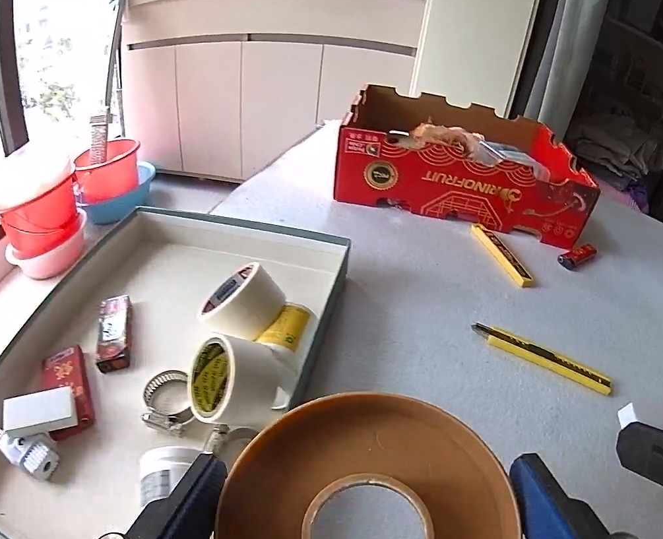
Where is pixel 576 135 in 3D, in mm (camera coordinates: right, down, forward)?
(711, -443, 1020)

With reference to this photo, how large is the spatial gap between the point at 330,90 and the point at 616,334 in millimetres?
1130

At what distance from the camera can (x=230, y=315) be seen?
0.763 ft

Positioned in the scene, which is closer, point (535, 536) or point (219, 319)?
point (535, 536)

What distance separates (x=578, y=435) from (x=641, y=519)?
0.081 metres

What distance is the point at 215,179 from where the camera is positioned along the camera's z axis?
1.566 metres

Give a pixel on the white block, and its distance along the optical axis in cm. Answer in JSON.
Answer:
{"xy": [629, 413], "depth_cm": 12.7}

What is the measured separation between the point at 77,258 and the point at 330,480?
145.0cm

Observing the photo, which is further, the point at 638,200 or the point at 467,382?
the point at 638,200

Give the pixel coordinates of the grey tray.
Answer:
[322, 312]

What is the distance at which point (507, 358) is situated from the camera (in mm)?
283

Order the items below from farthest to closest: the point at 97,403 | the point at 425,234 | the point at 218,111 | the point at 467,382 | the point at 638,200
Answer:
the point at 218,111 > the point at 638,200 > the point at 425,234 > the point at 467,382 > the point at 97,403

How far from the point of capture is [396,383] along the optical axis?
258 mm

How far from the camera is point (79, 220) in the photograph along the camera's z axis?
122.0 cm

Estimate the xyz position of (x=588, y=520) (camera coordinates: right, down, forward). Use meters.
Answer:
(0.055, 0.051, 0.061)

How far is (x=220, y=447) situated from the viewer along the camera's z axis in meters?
0.200

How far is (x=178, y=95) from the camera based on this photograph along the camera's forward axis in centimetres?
138.4

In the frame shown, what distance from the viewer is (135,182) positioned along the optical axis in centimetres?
143.3

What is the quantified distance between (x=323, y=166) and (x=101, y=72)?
4.783 feet
